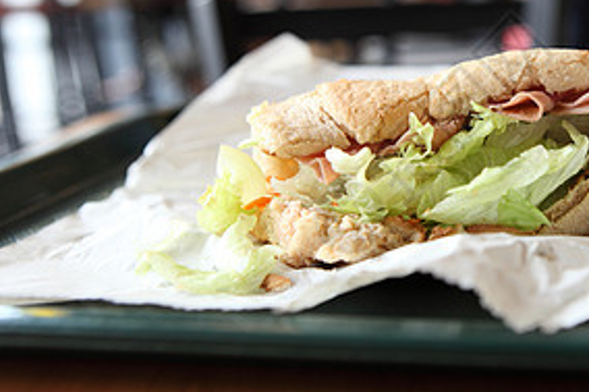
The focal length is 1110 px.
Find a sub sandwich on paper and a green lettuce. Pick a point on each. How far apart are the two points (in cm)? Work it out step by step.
Sub sandwich on paper: at (465, 158), depth ≈ 36.4 cm
Green lettuce: at (212, 260), depth ≈ 34.6 cm
Difference across the image ≈ 8.5 cm
Depth difference = 36.4 - 34.6 = 1.8 cm
Distance = sqrt(difference across the image^2 + depth difference^2) = sqrt(8.5^2 + 1.8^2) = 8.7 cm
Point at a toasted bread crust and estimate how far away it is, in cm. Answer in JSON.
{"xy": [461, 92], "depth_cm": 35.9}
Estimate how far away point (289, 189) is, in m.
0.37
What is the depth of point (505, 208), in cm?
34.7
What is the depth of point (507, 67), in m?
0.36
